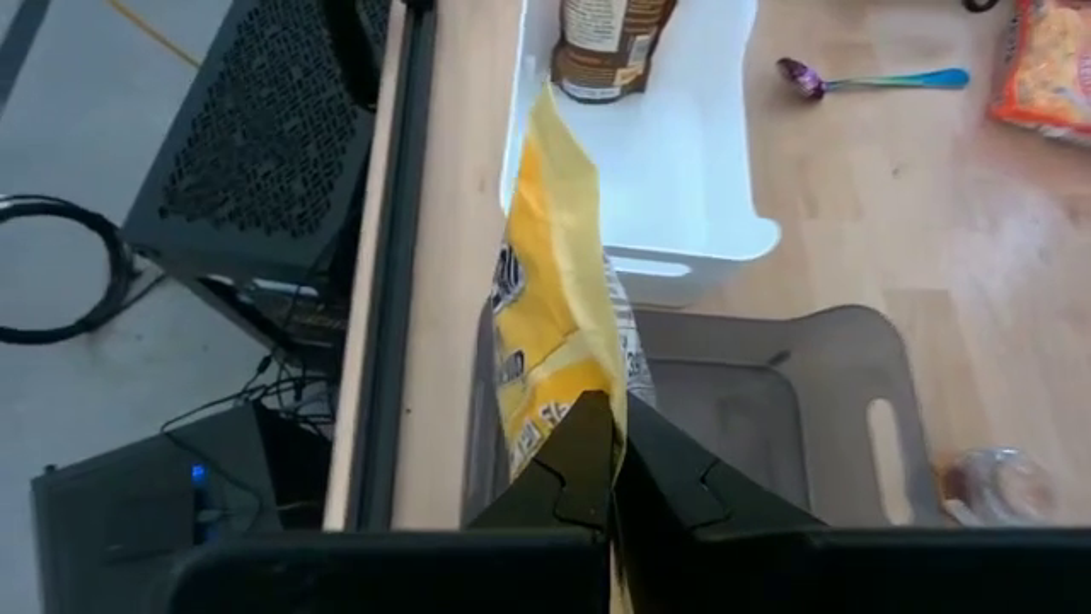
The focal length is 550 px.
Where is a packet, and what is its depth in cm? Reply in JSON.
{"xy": [611, 28], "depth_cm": 33.0}
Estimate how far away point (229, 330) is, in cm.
116.2
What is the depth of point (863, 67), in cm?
42.7
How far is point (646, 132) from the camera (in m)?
0.382
